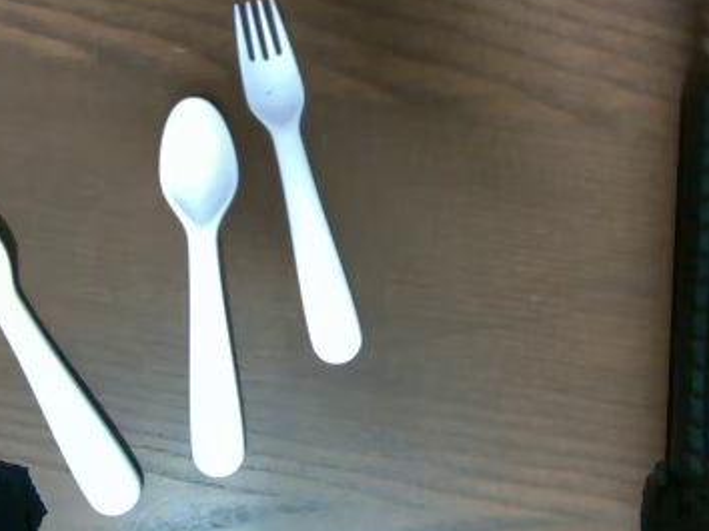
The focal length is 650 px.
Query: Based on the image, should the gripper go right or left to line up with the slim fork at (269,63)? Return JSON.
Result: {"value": "left"}
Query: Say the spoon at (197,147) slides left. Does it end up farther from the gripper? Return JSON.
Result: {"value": true}
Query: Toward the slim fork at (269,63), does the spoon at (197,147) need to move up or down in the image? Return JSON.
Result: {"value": "up"}
